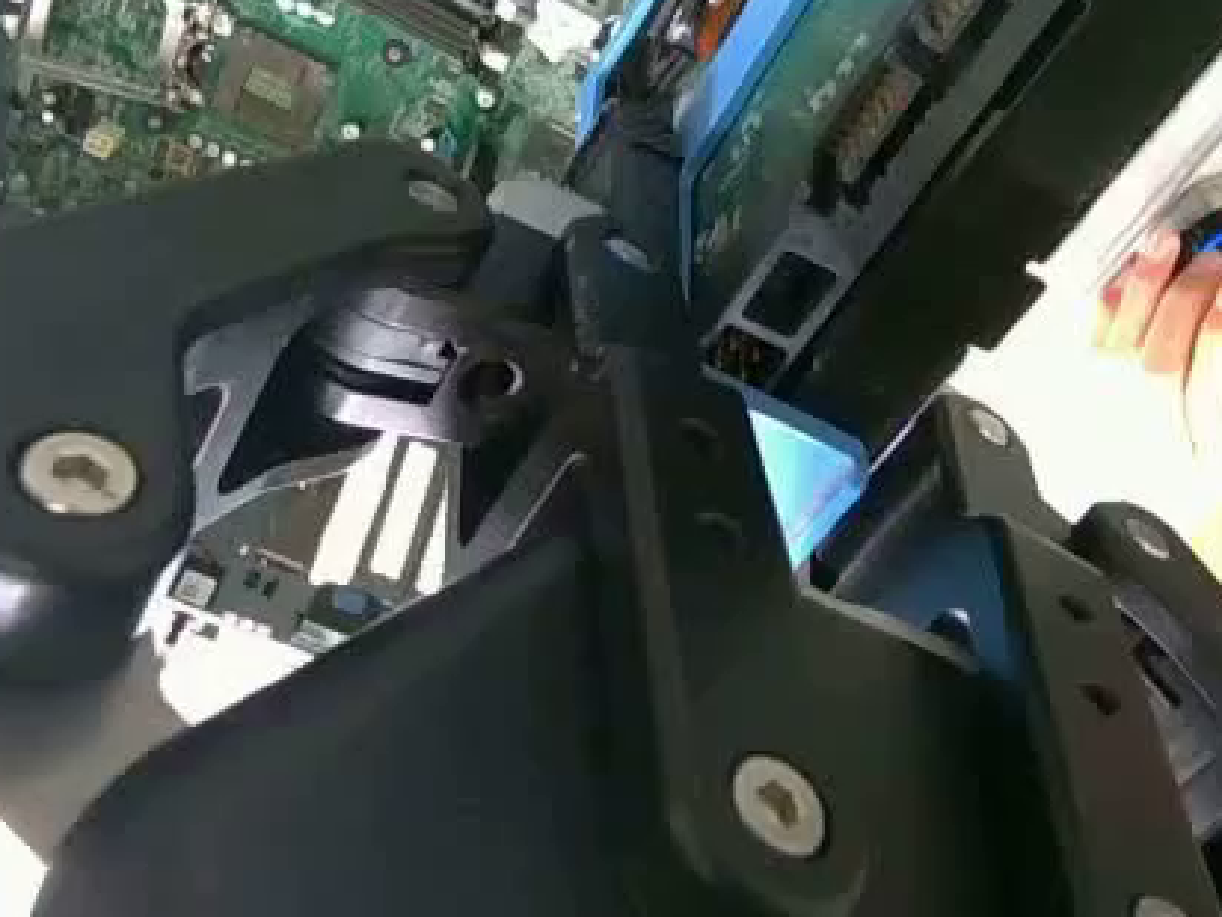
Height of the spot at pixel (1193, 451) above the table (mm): 72
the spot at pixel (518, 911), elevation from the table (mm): 421
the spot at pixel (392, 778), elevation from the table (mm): 415
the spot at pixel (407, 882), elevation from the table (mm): 421
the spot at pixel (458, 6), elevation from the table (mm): 21
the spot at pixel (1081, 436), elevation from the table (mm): 0
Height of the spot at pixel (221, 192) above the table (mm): 370
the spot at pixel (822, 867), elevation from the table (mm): 418
